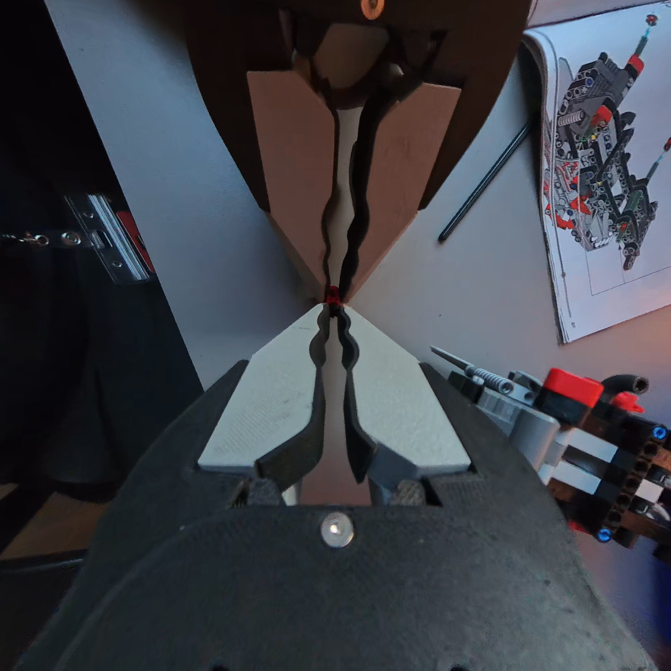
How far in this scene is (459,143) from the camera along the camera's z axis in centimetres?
9.6

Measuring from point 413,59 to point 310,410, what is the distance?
10.2 cm

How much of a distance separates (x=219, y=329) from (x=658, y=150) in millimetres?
294

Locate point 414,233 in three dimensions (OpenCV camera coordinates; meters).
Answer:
(0.047, -0.061, 0.168)

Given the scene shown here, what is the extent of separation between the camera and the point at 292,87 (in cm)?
7.9

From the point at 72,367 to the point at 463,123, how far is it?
0.993 feet

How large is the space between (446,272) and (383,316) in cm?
4.8

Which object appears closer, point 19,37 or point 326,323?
point 326,323

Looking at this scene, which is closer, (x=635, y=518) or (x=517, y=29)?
(x=517, y=29)

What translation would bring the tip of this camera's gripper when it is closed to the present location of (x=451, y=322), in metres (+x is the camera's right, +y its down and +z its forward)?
(0.074, 0.006, 0.027)

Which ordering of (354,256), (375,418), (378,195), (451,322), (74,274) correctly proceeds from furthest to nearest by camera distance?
1. (74,274)
2. (451,322)
3. (354,256)
4. (378,195)
5. (375,418)

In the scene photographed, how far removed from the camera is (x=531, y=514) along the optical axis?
0.183 feet

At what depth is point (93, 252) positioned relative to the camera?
21.6 cm

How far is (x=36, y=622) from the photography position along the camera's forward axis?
20.2cm

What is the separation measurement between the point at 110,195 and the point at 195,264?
13.2 cm

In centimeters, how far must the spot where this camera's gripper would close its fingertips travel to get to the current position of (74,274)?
21.1

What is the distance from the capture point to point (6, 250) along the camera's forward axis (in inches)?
6.78

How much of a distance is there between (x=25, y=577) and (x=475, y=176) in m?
0.405

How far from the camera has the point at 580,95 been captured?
0.159m

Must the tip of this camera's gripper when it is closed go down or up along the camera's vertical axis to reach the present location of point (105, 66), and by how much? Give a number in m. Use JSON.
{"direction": "up", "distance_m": 0.113}

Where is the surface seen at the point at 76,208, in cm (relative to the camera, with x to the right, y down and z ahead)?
(-18.8, -9.3, 20.5)

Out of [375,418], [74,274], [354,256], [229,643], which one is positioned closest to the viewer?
[229,643]

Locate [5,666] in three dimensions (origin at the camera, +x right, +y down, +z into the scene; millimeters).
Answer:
(-235, 236, 200)

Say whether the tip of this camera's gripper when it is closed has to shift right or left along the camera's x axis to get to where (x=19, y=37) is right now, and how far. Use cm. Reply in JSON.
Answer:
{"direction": "left", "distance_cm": 21.5}

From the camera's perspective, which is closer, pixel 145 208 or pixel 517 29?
pixel 517 29

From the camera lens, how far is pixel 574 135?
0.546ft

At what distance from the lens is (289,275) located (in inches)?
6.30
